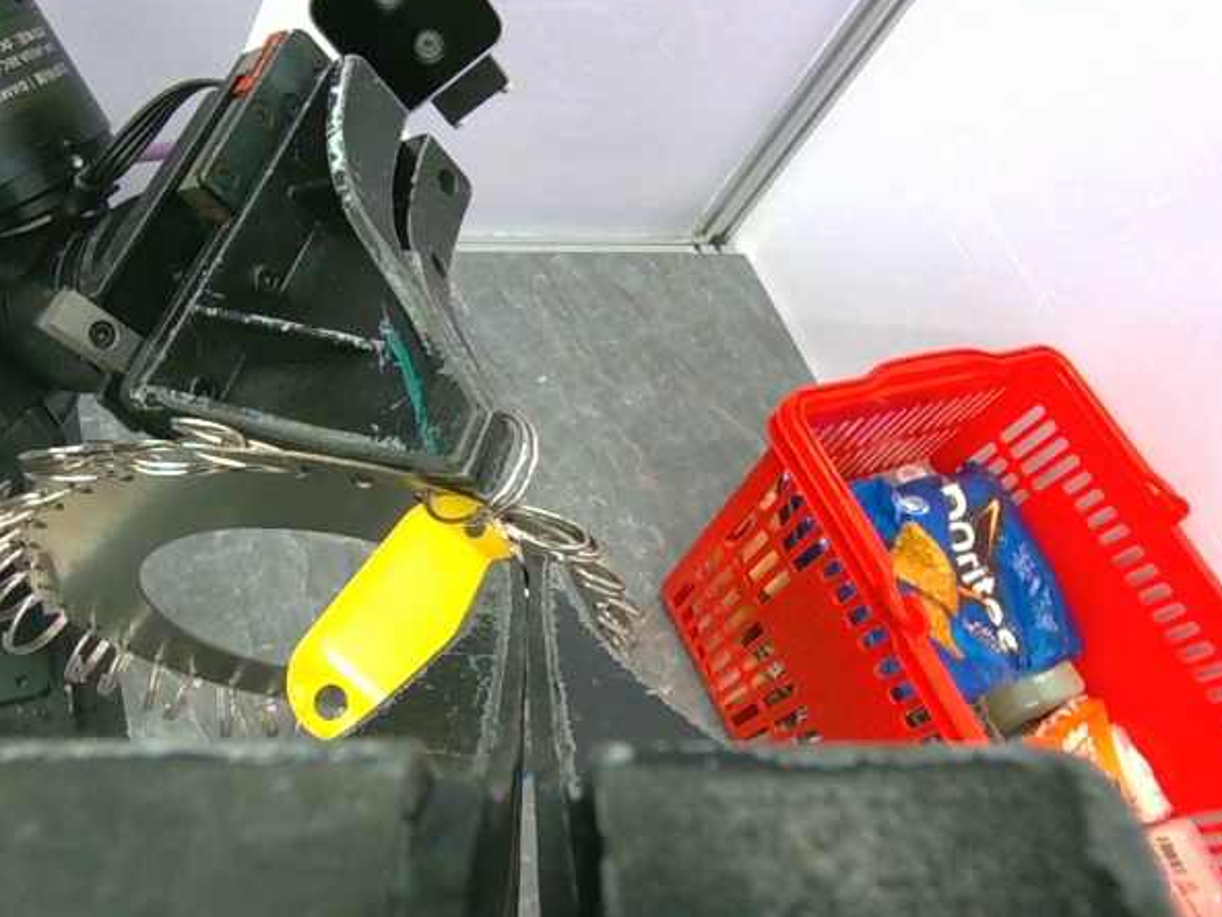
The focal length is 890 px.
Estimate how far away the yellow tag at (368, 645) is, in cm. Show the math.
Actual size ≈ 4.2 cm
Endpoints: (301, 726), (467, 530)
Size in pixels = √((467 - 301)² + (726 - 530)²) = 257 px
Depth = focal length · actual size / size in pixels = 890 · 4.2 / 257 = 14.5 cm
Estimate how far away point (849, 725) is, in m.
0.557
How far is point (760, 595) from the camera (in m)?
0.611
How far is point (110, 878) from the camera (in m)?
0.031
